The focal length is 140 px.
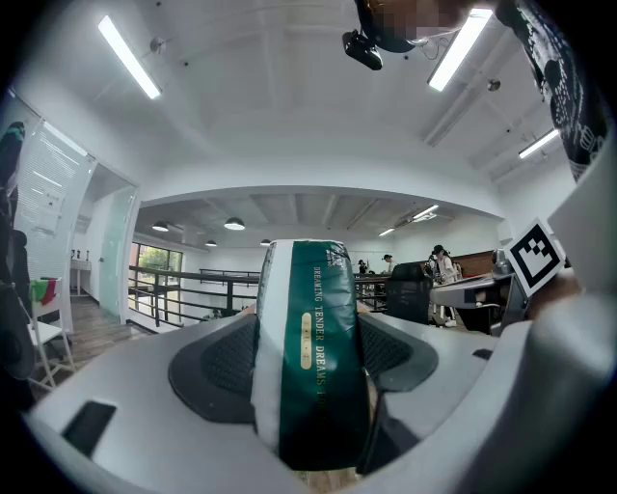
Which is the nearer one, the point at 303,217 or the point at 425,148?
the point at 425,148

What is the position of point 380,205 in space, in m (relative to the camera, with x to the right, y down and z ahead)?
(2.752, -1.496, 5.036)

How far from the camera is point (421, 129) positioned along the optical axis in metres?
1.99

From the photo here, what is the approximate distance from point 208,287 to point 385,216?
9.25m

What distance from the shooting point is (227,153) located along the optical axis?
1.93 metres

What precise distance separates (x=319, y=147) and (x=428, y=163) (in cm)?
204.0

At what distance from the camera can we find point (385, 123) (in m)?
2.12

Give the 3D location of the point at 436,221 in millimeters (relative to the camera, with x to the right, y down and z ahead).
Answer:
(5345, -1008, 4825)

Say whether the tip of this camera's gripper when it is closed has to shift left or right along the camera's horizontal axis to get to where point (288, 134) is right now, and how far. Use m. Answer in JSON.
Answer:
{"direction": "left", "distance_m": 0.302}

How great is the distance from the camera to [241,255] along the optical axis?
736.0 centimetres

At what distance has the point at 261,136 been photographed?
6.564 feet

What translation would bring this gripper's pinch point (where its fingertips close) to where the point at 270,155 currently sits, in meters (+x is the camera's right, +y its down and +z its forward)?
(-0.547, -1.380, 1.805)

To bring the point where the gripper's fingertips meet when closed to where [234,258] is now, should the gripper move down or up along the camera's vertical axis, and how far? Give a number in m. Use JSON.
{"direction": "down", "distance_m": 0.609}

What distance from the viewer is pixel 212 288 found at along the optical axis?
21.870 feet

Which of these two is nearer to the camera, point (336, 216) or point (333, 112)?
point (333, 112)

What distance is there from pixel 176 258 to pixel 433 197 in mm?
10050

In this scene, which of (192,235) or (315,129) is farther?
(192,235)

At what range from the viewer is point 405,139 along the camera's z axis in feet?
6.79

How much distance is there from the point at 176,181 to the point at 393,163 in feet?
11.69

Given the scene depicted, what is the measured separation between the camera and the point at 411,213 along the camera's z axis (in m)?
5.34

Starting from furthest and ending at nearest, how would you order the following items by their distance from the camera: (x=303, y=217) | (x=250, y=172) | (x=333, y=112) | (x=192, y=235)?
1. (x=303, y=217)
2. (x=192, y=235)
3. (x=333, y=112)
4. (x=250, y=172)

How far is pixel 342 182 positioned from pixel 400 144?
1.56 metres

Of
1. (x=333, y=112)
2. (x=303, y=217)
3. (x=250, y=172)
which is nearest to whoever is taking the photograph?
(x=250, y=172)

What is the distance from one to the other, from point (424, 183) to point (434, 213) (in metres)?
3.16

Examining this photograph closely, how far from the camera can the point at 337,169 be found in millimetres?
1885

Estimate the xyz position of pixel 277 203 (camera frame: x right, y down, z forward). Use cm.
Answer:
(-116.0, -165.9, 547.0)

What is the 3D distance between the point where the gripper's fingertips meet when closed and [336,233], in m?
7.81
